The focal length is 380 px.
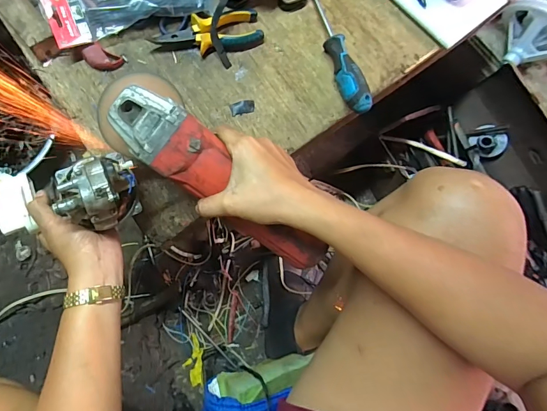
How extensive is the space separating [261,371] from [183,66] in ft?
1.564

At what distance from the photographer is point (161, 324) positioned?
0.740 m

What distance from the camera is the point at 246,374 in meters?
0.567

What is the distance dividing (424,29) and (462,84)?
277 millimetres

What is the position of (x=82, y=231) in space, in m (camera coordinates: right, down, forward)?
(-0.200, 0.027, 0.370)

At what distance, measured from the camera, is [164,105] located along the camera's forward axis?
342 mm

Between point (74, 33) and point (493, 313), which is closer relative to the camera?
point (493, 313)

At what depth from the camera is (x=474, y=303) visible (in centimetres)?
32.1

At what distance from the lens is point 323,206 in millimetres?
338

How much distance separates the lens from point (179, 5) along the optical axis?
47.3 centimetres

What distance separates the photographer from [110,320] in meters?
0.359

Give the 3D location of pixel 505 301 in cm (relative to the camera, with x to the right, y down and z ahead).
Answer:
(16.6, 6.7, 31.8)

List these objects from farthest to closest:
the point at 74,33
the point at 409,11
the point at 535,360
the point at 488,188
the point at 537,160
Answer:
the point at 537,160
the point at 409,11
the point at 74,33
the point at 488,188
the point at 535,360

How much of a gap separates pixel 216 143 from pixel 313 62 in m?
0.245

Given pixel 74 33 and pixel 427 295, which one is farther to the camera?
pixel 74 33

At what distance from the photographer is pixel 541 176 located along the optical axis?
0.762 meters

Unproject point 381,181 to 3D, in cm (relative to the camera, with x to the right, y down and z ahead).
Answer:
(20.7, -5.2, 79.6)

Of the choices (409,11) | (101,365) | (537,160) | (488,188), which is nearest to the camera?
(101,365)

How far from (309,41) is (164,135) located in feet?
0.990

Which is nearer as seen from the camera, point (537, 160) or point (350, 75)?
point (350, 75)

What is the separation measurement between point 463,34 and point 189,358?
0.707 meters

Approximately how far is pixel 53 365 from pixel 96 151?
249 millimetres

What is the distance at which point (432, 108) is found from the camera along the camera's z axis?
743 millimetres
